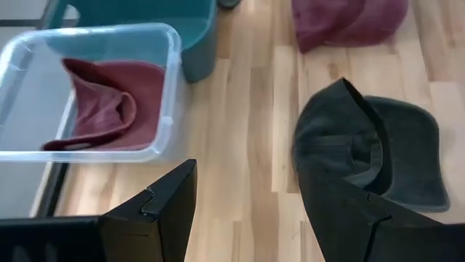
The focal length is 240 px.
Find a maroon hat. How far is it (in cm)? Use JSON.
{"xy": [341, 22], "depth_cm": 41.4}
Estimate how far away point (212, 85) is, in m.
0.453
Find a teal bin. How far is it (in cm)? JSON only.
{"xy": [189, 14], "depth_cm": 49.1}
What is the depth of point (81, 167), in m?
0.421
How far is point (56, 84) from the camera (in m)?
0.395
